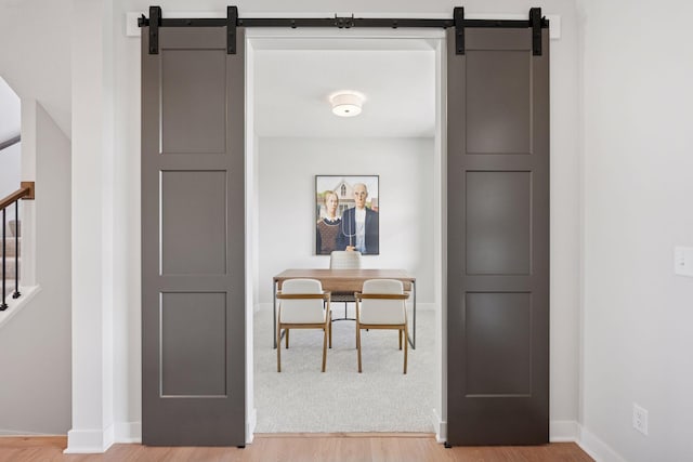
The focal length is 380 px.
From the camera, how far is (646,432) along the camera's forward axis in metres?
1.68

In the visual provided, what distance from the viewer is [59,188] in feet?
9.77

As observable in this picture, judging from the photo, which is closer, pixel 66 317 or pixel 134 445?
pixel 134 445

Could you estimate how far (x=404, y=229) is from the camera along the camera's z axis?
19.2 feet

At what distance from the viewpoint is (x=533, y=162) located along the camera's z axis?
2.11 metres

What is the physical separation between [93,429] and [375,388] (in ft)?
5.89

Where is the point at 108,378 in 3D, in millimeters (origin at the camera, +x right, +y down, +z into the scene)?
(-1293, 801, 2088)

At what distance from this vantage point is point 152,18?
2.09m

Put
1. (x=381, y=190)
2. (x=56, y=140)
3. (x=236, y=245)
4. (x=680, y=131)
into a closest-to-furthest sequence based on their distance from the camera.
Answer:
1. (x=680, y=131)
2. (x=236, y=245)
3. (x=56, y=140)
4. (x=381, y=190)

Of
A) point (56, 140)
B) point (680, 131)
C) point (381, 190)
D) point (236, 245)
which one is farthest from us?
point (381, 190)

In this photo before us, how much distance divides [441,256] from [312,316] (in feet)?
5.07

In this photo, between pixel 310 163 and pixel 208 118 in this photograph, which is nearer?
pixel 208 118

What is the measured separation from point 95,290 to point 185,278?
46 centimetres

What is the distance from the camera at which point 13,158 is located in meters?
4.11

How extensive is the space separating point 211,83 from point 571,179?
6.77 feet

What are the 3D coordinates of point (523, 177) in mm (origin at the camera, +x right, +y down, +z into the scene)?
(977, -293, 2117)

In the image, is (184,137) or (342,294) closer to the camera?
(184,137)

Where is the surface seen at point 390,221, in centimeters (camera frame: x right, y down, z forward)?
(67, -15, 583)

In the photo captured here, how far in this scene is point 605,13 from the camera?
195 centimetres

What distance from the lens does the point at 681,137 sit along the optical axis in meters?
1.51

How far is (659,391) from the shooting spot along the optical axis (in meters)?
1.62

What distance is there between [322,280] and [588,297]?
241 centimetres

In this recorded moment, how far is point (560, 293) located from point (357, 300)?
1816 millimetres
